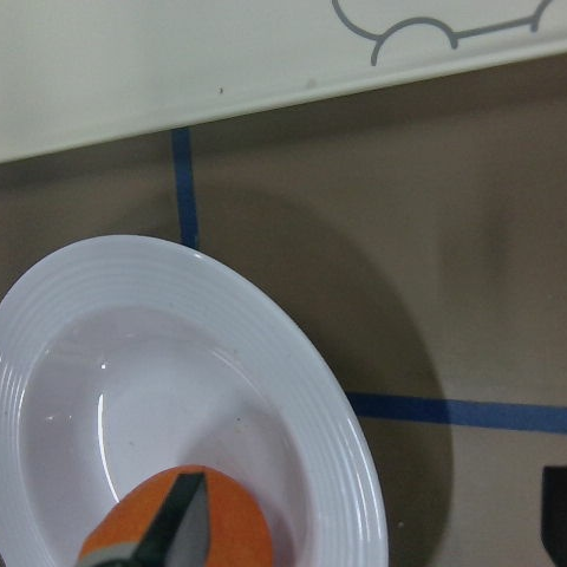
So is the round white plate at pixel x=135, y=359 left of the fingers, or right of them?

With respect to the fingers, the round white plate at pixel x=135, y=359 is located on the left.

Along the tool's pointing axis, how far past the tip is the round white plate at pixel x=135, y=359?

To be level with the round white plate at pixel x=135, y=359, the gripper must still advance 9.4cm.

